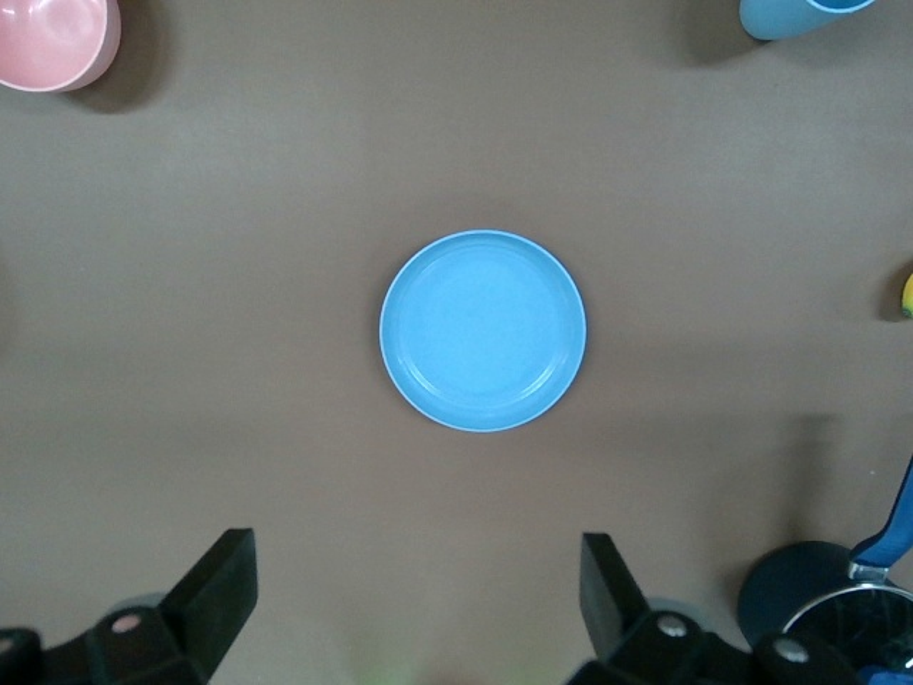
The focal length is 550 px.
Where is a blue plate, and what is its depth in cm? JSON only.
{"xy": [481, 333], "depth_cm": 54.9}
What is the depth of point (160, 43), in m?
0.501
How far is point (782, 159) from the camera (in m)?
0.516
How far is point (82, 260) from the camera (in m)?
0.544
